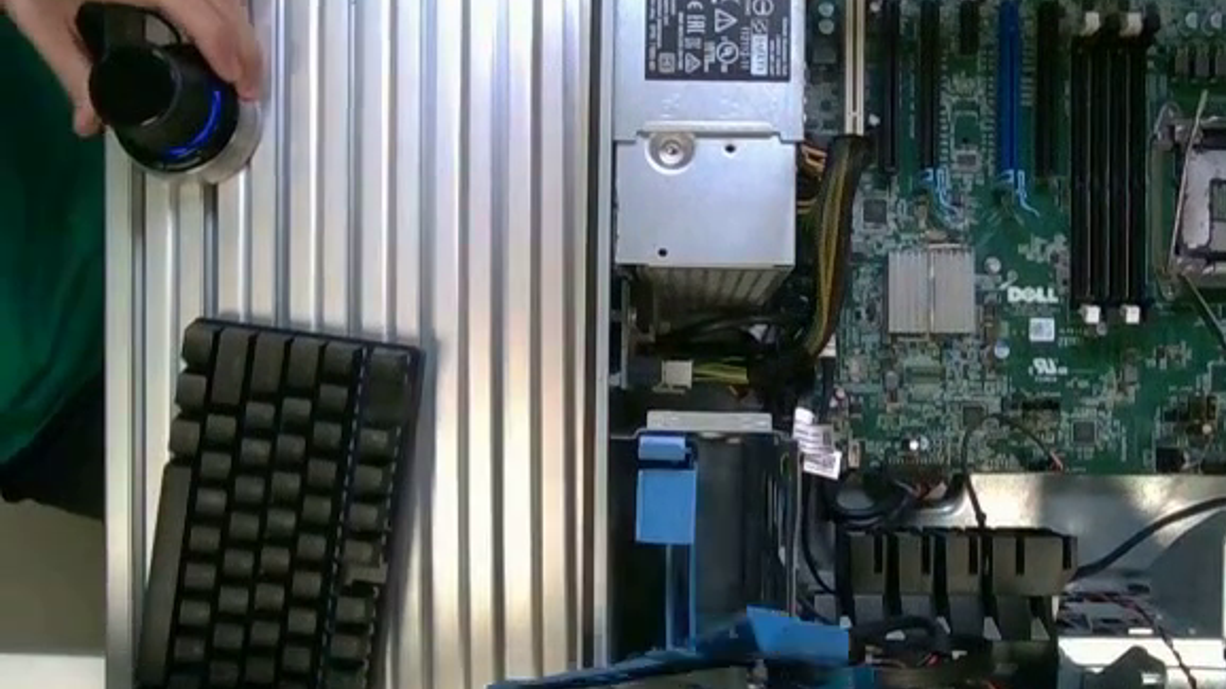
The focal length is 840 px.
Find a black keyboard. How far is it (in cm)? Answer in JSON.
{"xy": [266, 571], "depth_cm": 41.8}
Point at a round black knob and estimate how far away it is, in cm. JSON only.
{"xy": [168, 100], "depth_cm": 39.3}
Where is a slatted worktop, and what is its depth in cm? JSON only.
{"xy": [491, 191], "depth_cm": 45.3}
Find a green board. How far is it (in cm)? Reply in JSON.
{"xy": [1059, 191], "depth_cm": 42.5}
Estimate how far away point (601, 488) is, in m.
0.280
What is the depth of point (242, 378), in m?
0.421
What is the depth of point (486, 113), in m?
0.453
